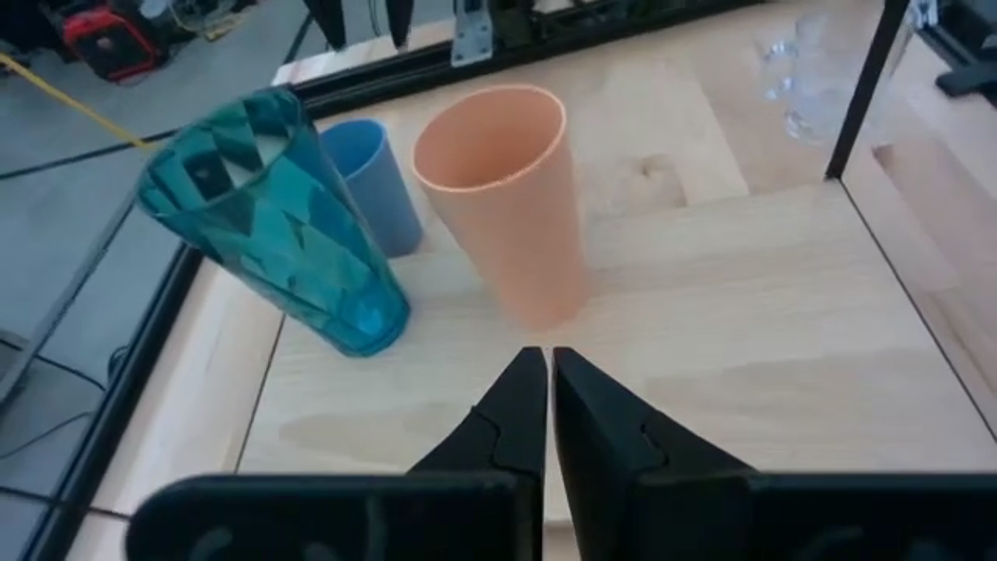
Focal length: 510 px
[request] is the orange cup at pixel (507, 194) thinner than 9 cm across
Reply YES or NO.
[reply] YES
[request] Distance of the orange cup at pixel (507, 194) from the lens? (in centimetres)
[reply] 21.8 cm
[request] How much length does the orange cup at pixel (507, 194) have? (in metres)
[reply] 0.131 m
